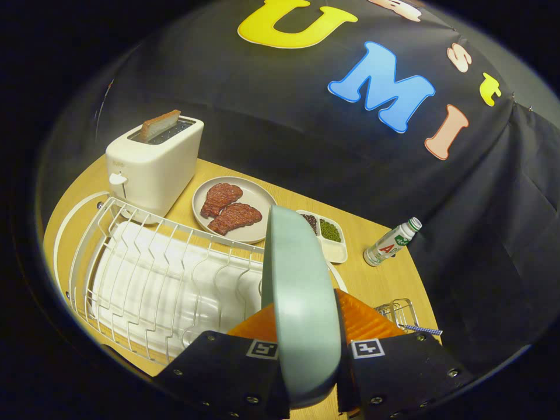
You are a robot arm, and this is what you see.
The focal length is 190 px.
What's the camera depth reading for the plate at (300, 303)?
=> About 0.070 m.
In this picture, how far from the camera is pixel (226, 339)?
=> About 0.065 m.
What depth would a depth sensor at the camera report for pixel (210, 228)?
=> About 0.337 m.
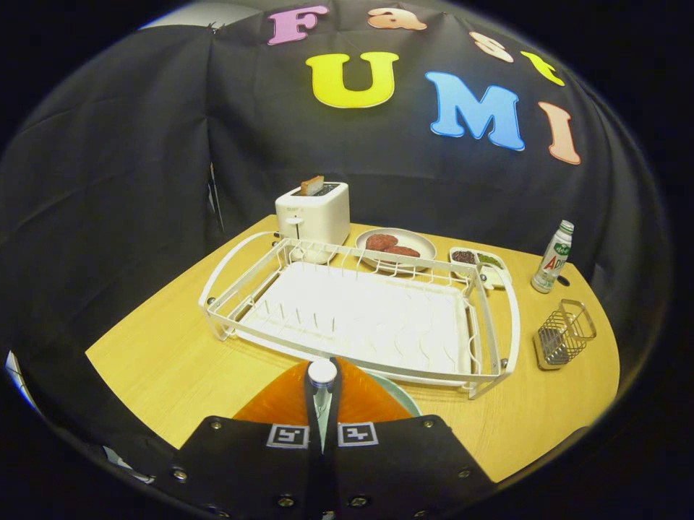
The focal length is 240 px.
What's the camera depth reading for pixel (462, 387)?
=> About 0.227 m.
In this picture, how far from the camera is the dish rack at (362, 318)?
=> About 0.358 m.
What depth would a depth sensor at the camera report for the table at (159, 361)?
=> About 0.235 m.
